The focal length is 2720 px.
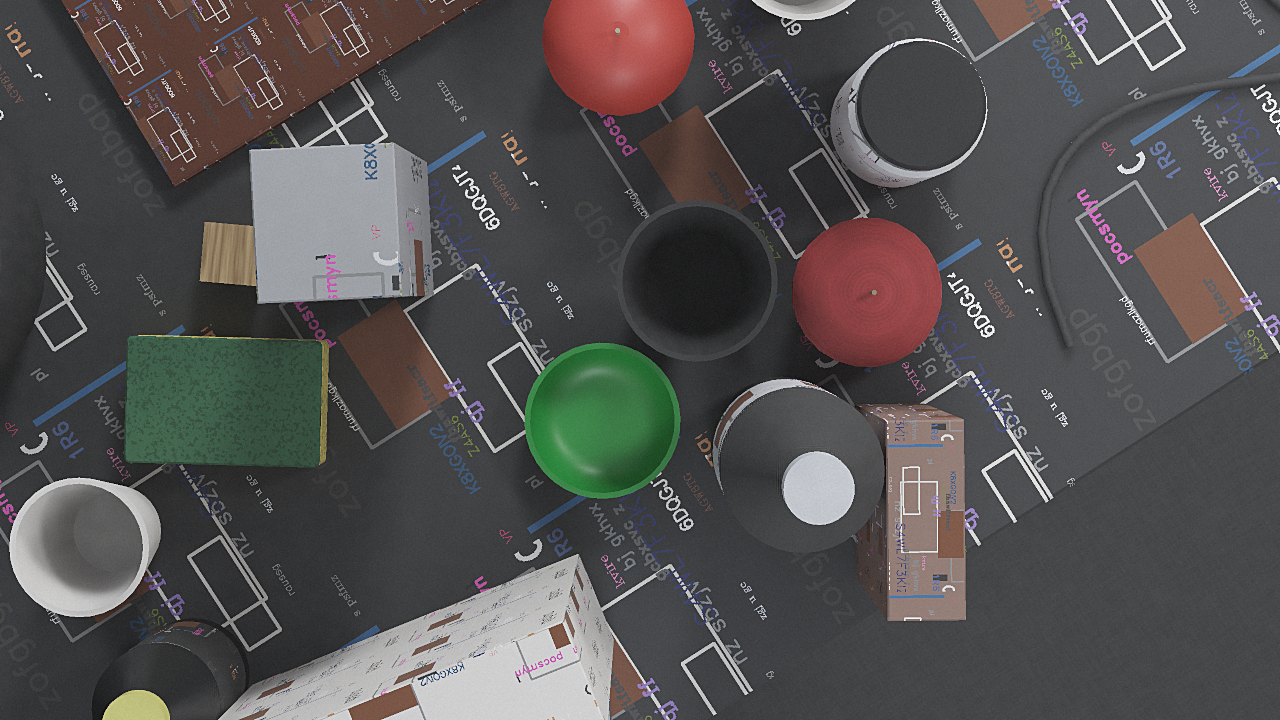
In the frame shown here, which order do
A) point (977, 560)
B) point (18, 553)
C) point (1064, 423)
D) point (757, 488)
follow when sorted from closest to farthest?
point (757, 488)
point (18, 553)
point (1064, 423)
point (977, 560)

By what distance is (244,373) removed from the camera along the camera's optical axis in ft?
4.635

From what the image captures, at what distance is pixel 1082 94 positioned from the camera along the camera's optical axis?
144.4cm

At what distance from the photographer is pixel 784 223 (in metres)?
1.446

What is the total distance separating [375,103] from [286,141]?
51 mm

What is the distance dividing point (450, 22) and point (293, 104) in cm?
9.4

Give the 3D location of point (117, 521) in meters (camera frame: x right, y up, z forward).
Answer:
(-0.278, -0.086, 1.446)

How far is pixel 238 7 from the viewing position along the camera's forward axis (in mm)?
1432

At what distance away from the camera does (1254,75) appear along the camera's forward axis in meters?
1.440

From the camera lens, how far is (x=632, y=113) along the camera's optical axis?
141.0 centimetres

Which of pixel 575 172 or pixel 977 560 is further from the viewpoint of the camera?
pixel 977 560

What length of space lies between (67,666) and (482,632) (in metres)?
0.317

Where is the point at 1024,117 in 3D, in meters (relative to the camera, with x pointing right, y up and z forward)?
(0.204, 0.129, 1.444)

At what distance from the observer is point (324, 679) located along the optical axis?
1320 mm

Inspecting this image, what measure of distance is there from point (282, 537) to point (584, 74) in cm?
29.8

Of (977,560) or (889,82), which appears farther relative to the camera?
(977,560)

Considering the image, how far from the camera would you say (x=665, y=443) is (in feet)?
4.706
